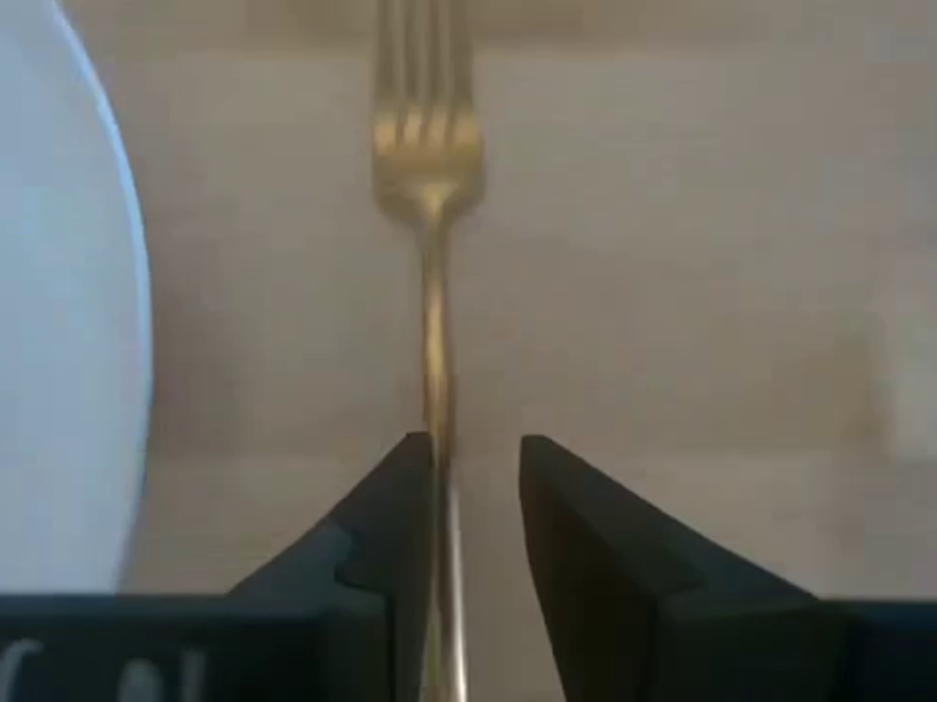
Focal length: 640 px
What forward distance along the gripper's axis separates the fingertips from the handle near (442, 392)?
2.9 centimetres
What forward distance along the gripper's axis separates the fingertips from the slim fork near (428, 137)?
5.6 centimetres
